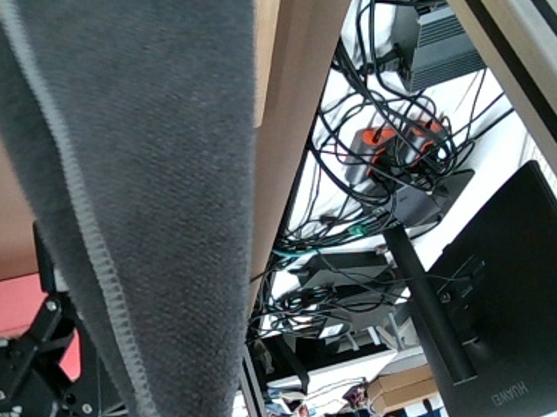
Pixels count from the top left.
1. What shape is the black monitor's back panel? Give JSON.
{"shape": "rectangular"}
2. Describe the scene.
A dark grey cloth with a lighter stitched edge hangs close to the camera on the left. On the right is a messy tangle of black cables with some orange and grey items among them, next to the back of a black monitor. Wooden-looking surfaces run along the middle and the top right, and part of a black mechanism shows at the lower left.
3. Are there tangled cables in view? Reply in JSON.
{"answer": "yes"}
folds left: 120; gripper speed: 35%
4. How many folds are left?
There are 120 folds left.
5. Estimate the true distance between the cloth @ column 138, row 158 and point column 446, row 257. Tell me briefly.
Best guess: 1001 millimetres.
